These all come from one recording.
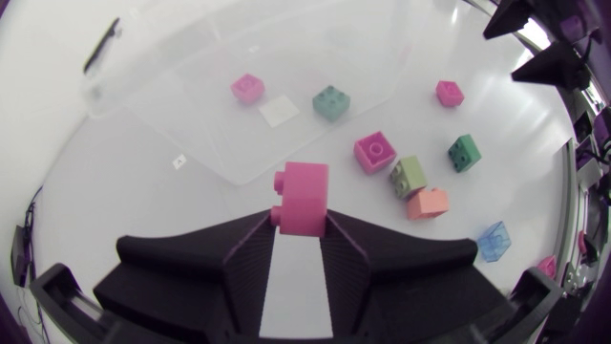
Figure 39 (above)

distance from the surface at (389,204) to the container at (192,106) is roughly 7 in
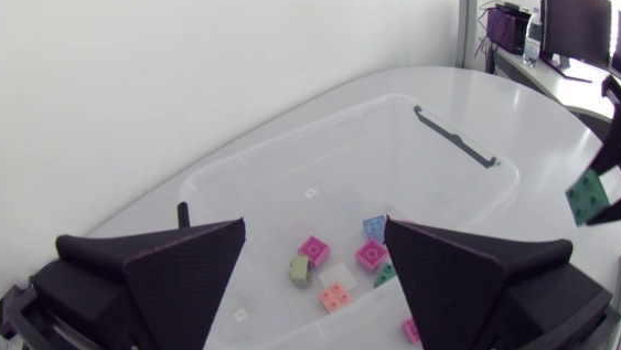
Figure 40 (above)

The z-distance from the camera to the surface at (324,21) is 23 in.
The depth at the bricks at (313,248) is 13 in.
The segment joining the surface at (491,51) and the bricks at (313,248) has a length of 54 in.
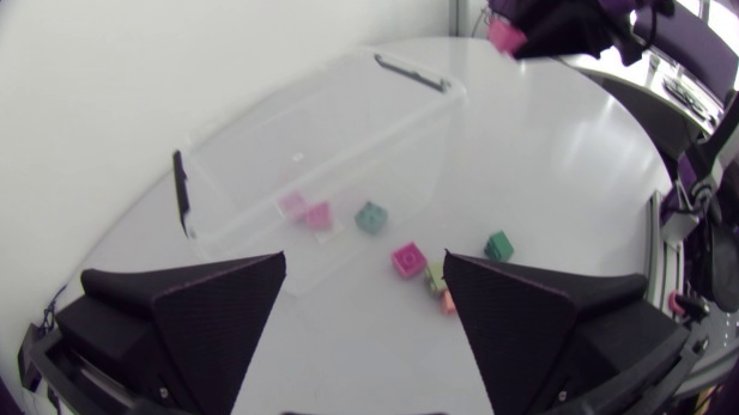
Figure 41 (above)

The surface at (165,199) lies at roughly 18 in from the camera.
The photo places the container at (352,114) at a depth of 15 in.
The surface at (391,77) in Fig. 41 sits 13 in from the camera.
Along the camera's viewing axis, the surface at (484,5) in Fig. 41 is 42 in out.
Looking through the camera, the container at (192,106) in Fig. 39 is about 4 in away.
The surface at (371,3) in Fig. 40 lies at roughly 25 in from the camera.
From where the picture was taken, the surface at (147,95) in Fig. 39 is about 3 in away.
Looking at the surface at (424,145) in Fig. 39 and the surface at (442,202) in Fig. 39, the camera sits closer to the surface at (442,202) in Fig. 39.
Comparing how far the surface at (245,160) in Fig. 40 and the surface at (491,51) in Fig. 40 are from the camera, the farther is the surface at (491,51) in Fig. 40.
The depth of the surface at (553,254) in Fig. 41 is 12 in.
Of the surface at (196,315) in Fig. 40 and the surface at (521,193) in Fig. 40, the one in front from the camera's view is the surface at (196,315) in Fig. 40.
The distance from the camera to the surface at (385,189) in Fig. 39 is 8 in.
